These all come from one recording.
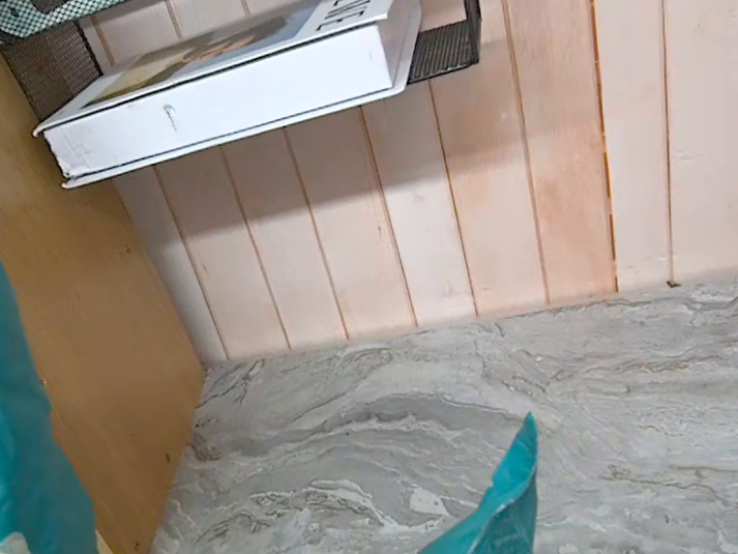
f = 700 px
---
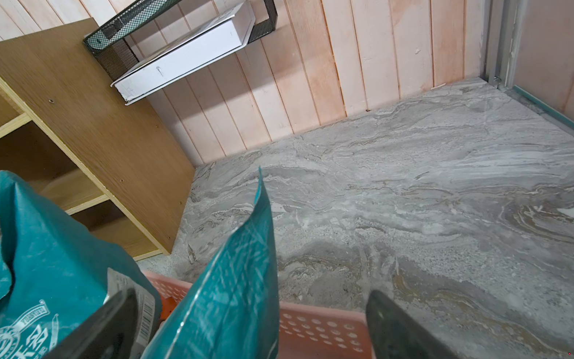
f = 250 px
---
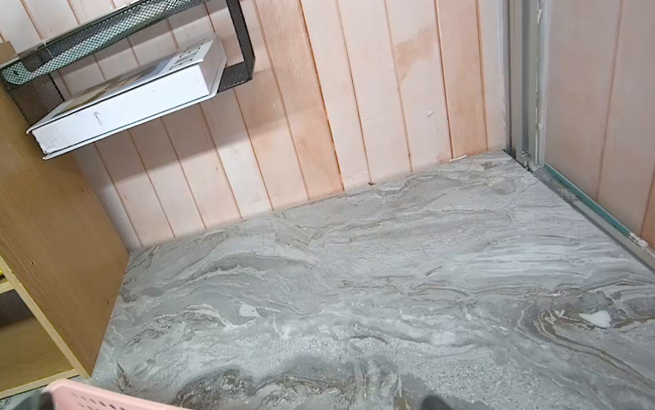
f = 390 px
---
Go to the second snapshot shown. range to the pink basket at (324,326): 10.0 inches
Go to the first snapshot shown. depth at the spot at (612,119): 23.9 inches
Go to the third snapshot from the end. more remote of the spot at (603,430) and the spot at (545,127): The spot at (545,127)
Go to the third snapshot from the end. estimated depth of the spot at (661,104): 23.5 inches
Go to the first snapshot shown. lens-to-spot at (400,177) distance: 25.8 inches
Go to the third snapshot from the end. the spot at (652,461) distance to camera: 18.8 inches
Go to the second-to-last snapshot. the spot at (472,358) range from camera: 10.3 inches
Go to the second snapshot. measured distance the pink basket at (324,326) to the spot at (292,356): 2.9 inches
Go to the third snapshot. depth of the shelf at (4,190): 15.2 inches
